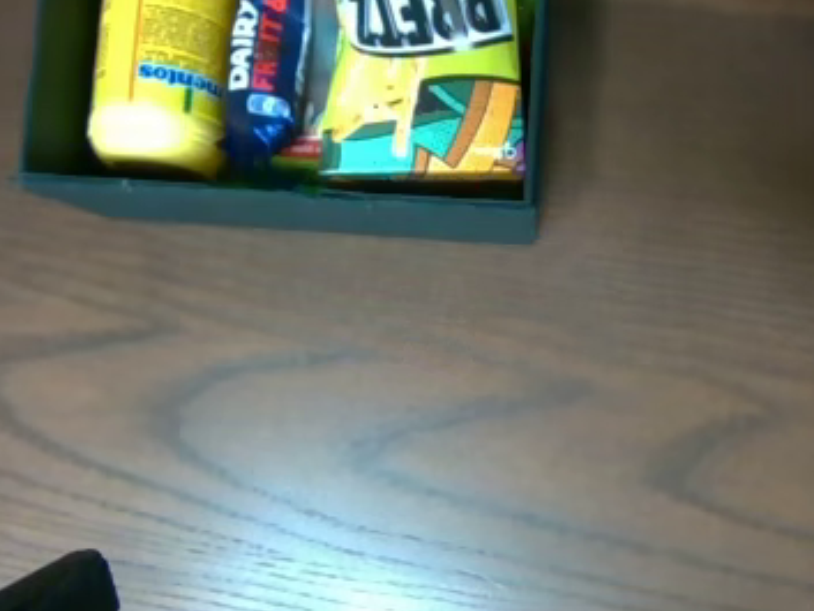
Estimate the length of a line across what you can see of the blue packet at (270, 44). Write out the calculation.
Actual size ≈ 3.0 cm
Endpoints: (229, 40), (305, 48)
Size in the image = √((305 - 229)² + (48 - 40)²) = 76 px
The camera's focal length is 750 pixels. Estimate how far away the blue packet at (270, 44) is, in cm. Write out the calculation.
Distance from the camera = focal length × actual size / size in the image = 750 × 3.0 / 76 = 29.6 cm
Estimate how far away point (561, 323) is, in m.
0.343
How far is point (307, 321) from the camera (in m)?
0.350
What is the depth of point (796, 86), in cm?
34.1
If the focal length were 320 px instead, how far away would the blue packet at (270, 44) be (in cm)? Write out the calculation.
Distance from the camera = focal length × actual size / size in the image = 320 × 3.0 / 76 = 12.6 cm
